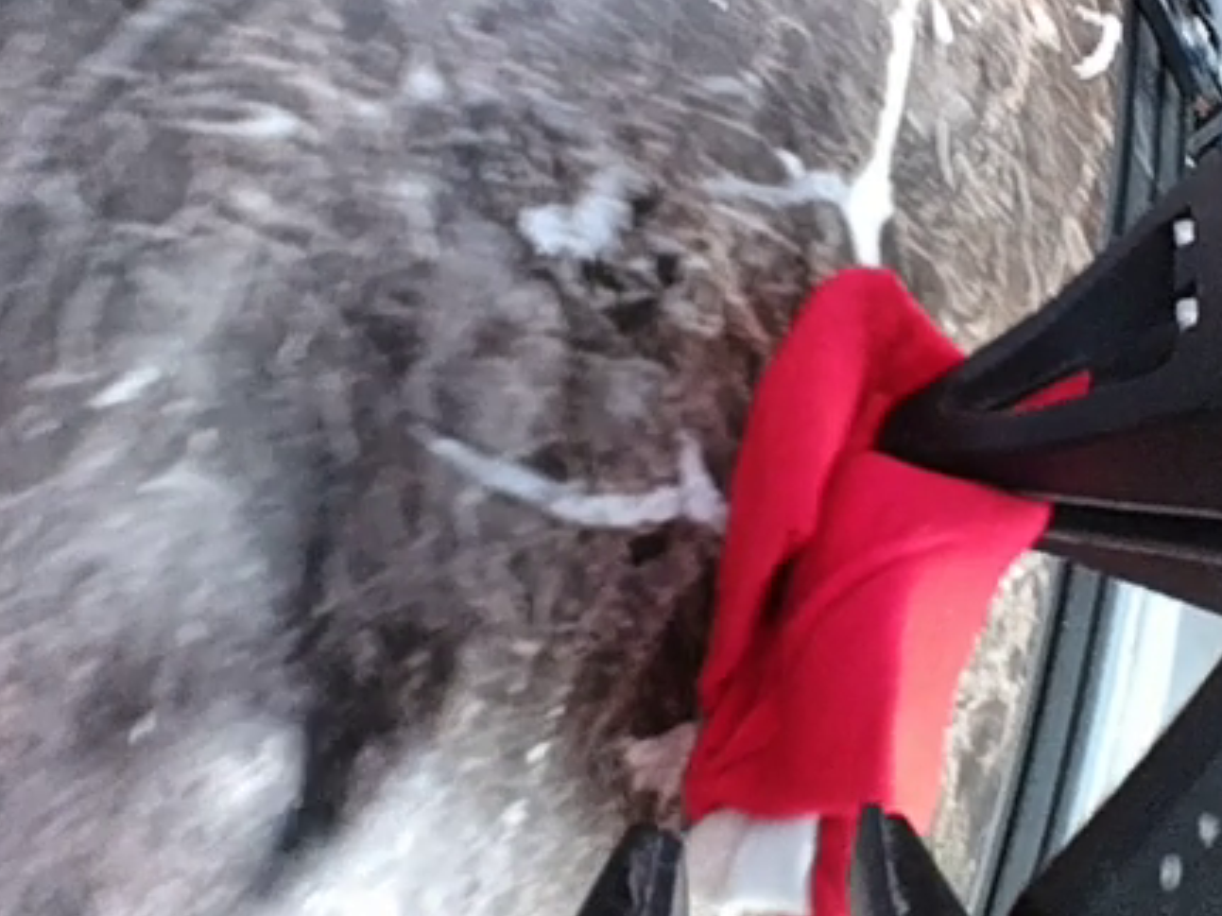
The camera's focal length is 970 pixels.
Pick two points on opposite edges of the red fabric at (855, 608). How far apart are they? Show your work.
Actual size ~ 3.9 cm
Opposite edges: (723, 557), (969, 652)
Size in the image = sqrt((969 - 723)**2 + (652 - 557)**2) = 264 px
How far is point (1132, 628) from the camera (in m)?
0.288
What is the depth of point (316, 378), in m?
0.099
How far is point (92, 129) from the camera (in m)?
0.079
